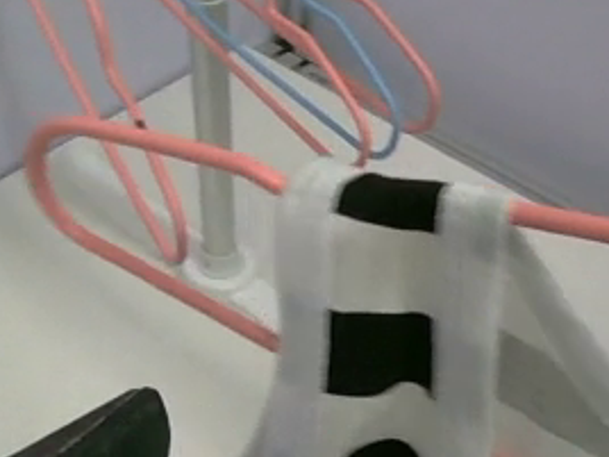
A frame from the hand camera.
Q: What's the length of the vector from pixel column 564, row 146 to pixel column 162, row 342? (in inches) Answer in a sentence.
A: That's roughly 17 inches.
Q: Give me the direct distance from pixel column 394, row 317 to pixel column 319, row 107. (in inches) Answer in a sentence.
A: It comes to 29 inches.
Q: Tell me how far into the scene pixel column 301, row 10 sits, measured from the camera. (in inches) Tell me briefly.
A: Depth: 39 inches.
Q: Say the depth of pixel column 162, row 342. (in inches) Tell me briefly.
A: Roughly 27 inches.
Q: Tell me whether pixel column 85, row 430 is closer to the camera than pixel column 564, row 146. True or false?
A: true
